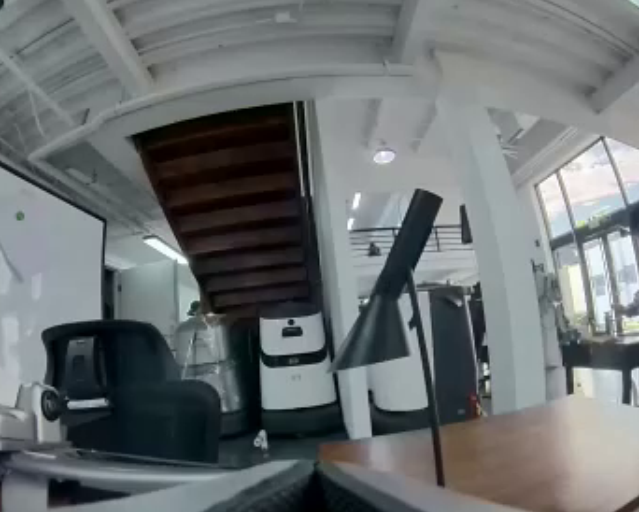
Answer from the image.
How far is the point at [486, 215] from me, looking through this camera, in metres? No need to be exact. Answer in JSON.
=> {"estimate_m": 1.46}
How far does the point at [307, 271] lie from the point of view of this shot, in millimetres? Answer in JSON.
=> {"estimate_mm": 3044}
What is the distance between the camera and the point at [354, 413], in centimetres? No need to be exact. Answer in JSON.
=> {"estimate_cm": 131}
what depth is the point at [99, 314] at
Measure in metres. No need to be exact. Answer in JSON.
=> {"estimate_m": 1.03}
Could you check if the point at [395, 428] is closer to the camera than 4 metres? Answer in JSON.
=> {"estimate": true}
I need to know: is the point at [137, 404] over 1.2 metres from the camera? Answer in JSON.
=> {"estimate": false}
